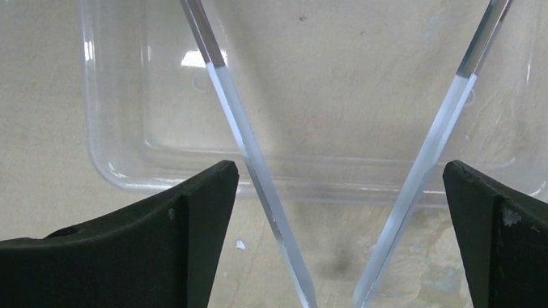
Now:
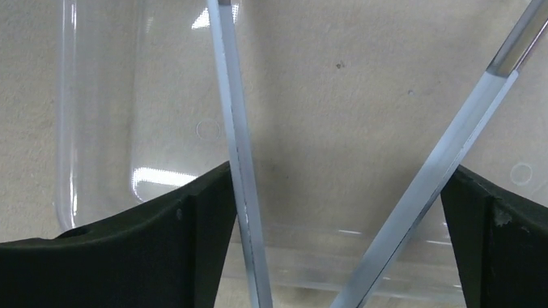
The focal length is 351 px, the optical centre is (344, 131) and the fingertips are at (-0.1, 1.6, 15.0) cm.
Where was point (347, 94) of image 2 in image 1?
[310, 41]
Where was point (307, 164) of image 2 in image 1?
[286, 103]
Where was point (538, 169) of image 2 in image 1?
[482, 88]
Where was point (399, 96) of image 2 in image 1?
[354, 38]
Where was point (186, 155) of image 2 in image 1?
[188, 106]
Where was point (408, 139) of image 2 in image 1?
[366, 73]
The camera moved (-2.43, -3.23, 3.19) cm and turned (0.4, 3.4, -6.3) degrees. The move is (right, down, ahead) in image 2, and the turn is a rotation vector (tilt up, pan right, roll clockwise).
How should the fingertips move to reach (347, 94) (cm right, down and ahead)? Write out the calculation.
Same point in image 1: (310, 41)
Lens distortion: small
Corrected for the turn = (310, 41) rotated by (-0.4, -3.4, 6.3) degrees = (299, 39)
Disparity in y = 39 - 94 = -55 px
Pixels from centre = 39 - 131 = -92 px
Depth = (focal length × move down - pixels from centre × move ahead) / disparity = (351 × (-3.23) - (-92) × 3.19) / (-55) = (-1133.73 - (-293.48)) / (-55) = -840.25 / (-55) = 15.3 cm
Right of the camera = (x - centre x) × depth / focal length = (347 - 344) × 15.3 / 351 = 0.1 cm
Down from the camera = (y - centre y) × depth / focal length = (94 - 131) × 15.3 / 351 = -1.6 cm
From the fingertips = (right, down, depth) - fingertips = (0.1, -1.6, 15.3) - (-0.1, 1.6, 15.0) = (0.2, -3.2, 0.3) cm
Between the fingers? no
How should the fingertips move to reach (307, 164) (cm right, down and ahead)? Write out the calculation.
Same point in image 1: (286, 103)
Lens distortion: small
Corrected for the turn = (286, 103) rotated by (-0.4, -3.4, 6.3) degrees = (268, 98)
Disparity in y = 98 - 164 = -66 px
Pixels from centre = 98 - 131 = -33 px
Depth = (focal length × move down - pixels from centre × move ahead) / disparity = (351 × (-3.23) - (-33) × 3.19) / (-66) = (-1133.73 - (-105.27)) / (-66) = -1028.46 / (-66) = 15.6 cm
Right of the camera = (x - centre x) × depth / focal length = (307 - 344) × 15.6 / 351 = -1.6 cm
Down from the camera = (y - centre y) × depth / focal length = (164 - 131) × 15.6 / 351 = 1.5 cm
From the fingertips = (right, down, depth) - fingertips = (-1.6, 1.5, 15.6) - (-0.1, 1.6, 15.0) = (-1.5, -0.1, 0.6) cm
Between the fingers? yes
